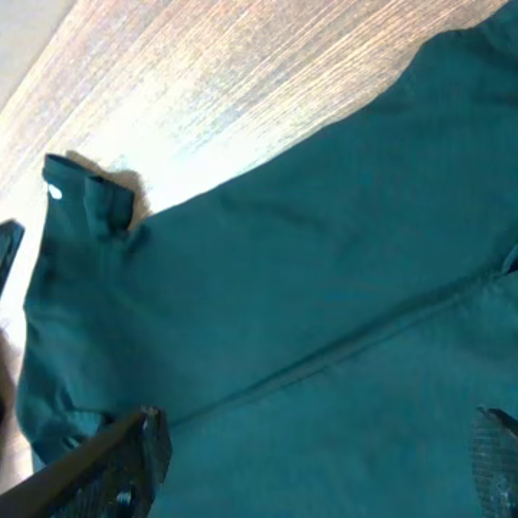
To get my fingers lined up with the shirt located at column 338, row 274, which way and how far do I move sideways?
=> 11 mm to the right
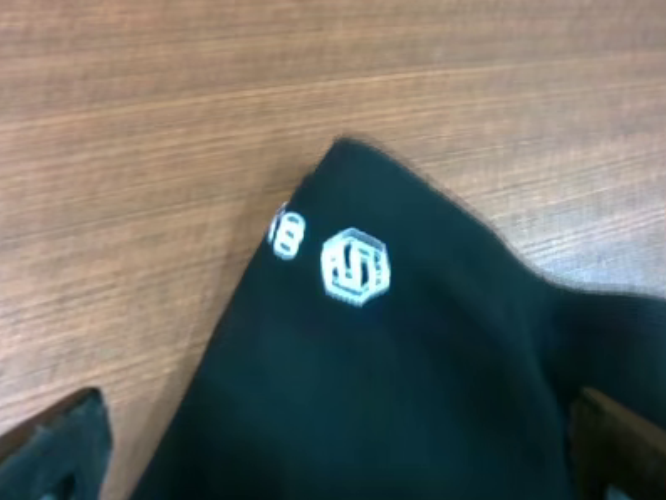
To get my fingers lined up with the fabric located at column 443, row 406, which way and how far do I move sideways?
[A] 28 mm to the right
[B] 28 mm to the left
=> A
